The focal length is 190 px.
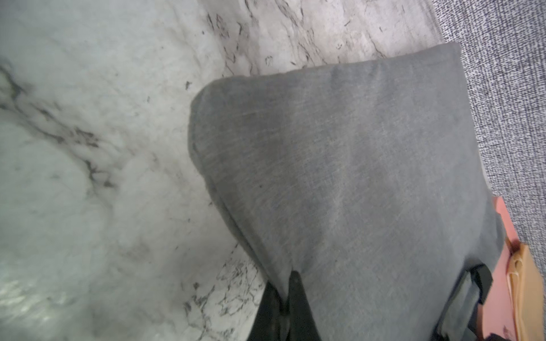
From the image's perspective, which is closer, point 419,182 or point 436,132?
point 419,182

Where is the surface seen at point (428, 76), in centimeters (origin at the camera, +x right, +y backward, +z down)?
(19.0, -23.8, -11.1)

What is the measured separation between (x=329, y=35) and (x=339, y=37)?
12 millimetres

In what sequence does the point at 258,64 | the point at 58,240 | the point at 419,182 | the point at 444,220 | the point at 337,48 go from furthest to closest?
the point at 444,220
the point at 419,182
the point at 337,48
the point at 258,64
the point at 58,240

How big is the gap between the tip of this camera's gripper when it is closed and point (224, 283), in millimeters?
36

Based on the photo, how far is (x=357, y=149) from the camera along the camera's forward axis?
0.142 m

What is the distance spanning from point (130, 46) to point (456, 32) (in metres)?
0.479

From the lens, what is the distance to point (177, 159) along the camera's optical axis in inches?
3.93

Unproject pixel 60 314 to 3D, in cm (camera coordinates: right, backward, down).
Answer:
(-8.6, -7.6, 5.3)

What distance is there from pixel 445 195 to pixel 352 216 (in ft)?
0.551

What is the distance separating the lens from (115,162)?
8.7 cm

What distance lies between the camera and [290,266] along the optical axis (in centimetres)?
11.9

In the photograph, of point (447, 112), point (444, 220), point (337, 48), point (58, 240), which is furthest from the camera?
point (447, 112)

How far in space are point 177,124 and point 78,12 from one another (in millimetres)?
57

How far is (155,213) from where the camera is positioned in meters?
0.094

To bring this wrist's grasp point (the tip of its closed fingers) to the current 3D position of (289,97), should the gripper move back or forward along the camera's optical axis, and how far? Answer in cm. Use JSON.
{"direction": "forward", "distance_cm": 2.8}

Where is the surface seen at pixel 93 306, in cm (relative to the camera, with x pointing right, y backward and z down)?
(-7.8, -8.1, 5.3)

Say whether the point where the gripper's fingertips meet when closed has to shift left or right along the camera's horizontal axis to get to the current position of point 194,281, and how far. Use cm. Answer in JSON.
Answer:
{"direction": "left", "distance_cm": 4.4}

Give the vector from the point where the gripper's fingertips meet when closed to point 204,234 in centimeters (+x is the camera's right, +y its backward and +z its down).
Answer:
(-4.0, -1.1, -1.8)

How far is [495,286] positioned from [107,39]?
22.08 inches

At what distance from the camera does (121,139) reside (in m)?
0.089

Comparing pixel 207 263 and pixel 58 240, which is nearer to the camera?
pixel 58 240

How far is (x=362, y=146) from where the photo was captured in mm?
145

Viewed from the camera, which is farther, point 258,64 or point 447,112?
point 447,112

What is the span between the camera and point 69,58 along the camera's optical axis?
0.081 meters

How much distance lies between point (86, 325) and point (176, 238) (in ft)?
0.143

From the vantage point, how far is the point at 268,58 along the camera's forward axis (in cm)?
12.9
